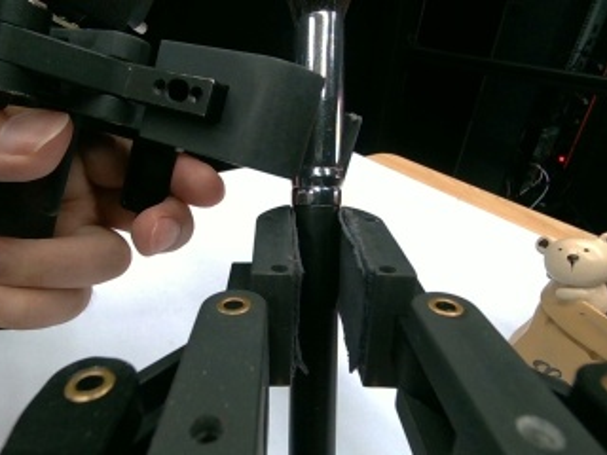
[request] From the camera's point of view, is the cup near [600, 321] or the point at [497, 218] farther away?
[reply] The point at [497, 218]
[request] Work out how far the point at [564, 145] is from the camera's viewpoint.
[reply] About 181.4 cm
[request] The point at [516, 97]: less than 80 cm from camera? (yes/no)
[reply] No
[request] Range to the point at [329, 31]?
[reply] About 10.2 cm
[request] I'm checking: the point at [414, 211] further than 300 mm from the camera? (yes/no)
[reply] Yes
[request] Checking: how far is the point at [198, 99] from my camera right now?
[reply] About 9.1 cm
